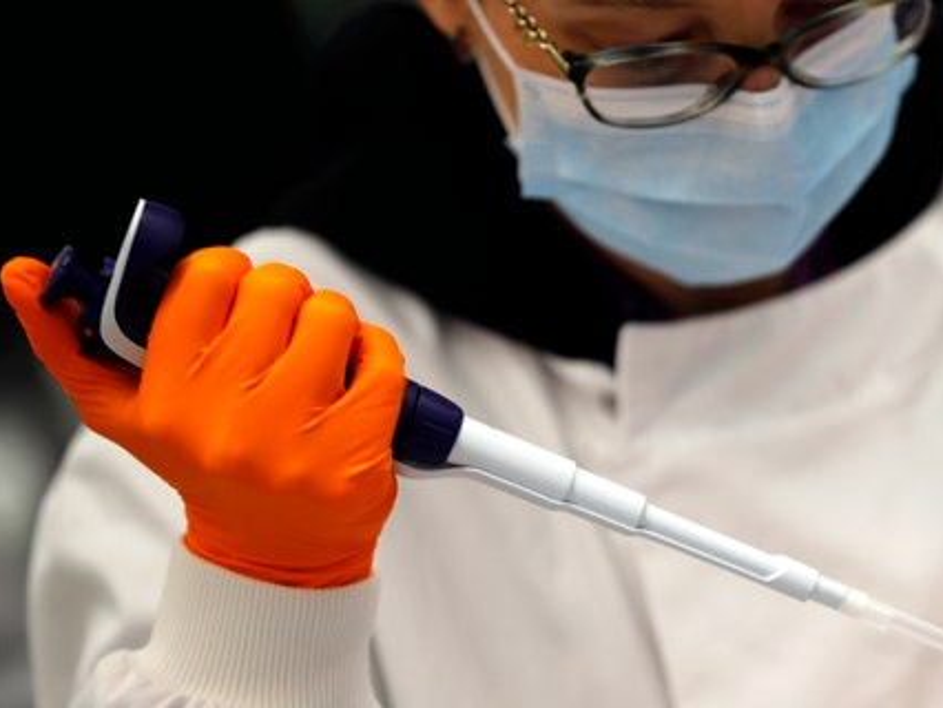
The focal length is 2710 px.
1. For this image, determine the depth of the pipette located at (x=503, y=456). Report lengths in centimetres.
It's about 67.3 cm away.
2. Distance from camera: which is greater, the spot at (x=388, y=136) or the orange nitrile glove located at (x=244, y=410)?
Looks like the spot at (x=388, y=136).
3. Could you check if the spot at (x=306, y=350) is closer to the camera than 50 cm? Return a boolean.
false
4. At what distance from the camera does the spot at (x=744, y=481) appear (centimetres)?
Around 82.5 cm.
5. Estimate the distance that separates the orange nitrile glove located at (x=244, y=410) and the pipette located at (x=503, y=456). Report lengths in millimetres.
67 mm
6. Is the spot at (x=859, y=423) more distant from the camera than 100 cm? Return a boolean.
false
